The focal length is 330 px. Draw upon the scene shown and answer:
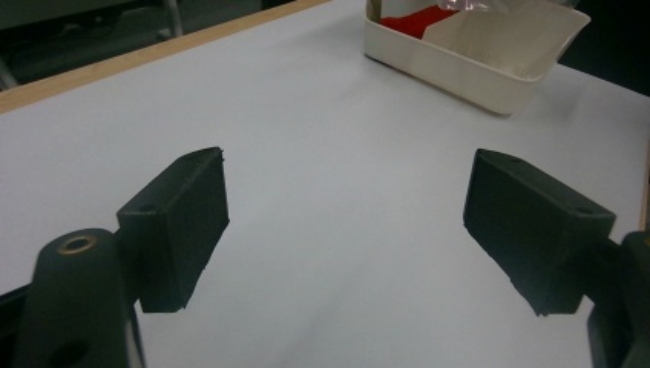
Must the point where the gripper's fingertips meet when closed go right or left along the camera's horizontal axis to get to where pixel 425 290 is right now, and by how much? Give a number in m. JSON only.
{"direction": "right", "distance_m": 0.064}

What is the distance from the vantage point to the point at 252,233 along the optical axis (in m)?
0.243

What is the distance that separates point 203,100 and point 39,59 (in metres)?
1.770

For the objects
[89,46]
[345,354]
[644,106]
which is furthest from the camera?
[89,46]

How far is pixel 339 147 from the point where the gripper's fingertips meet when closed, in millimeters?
214

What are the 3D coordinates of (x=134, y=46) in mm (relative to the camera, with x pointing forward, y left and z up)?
(1717, 992, 717)

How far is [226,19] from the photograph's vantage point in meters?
2.071

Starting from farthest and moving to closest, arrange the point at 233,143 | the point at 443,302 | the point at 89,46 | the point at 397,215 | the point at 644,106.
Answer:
the point at 89,46, the point at 644,106, the point at 233,143, the point at 397,215, the point at 443,302

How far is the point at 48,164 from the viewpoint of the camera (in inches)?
10.57

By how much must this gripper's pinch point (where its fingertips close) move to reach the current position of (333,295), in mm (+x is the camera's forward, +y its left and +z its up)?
(110, -1, -77)

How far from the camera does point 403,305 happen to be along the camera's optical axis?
218 mm

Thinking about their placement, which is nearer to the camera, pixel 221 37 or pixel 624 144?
pixel 624 144

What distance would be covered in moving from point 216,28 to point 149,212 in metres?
0.498

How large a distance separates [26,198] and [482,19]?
21.15 inches

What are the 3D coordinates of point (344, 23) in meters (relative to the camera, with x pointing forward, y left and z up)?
(0.536, -0.031, 0.260)

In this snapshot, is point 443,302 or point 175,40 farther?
point 175,40

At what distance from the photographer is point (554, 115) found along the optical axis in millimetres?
405

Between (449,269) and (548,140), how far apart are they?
23.0 cm

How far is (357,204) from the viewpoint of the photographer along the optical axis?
0.273 metres

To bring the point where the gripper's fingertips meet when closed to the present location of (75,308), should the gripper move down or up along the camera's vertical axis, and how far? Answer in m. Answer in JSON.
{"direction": "down", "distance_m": 0.025}

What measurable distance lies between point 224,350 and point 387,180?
184 millimetres

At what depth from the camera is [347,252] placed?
24.2 centimetres

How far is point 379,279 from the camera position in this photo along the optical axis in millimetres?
229

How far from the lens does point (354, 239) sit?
249 mm

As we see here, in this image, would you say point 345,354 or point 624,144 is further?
point 624,144

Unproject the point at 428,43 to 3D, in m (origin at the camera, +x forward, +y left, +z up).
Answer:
(0.384, -0.120, 0.163)

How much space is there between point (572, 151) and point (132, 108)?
46.3 cm
